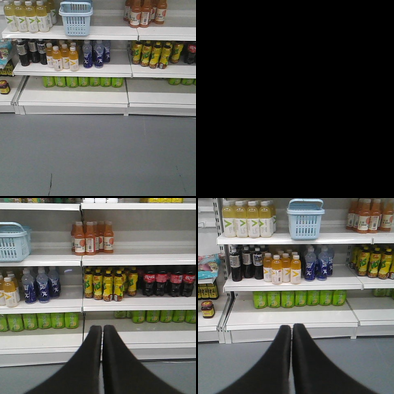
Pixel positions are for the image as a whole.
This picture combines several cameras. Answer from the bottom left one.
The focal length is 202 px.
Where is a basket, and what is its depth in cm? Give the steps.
Location: (8, 243)
Opposite edges: (6, 222), (6, 262)
Size in the image = 262 − 222 = 40 px
Physical size ≈ 20.7 cm
Distance from the camera = focal length × physical size / size in the image = 202 × 20.7 / 40 = 104.5 cm
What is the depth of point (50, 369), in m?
1.343
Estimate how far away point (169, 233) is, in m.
1.471
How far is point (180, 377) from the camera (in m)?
1.285
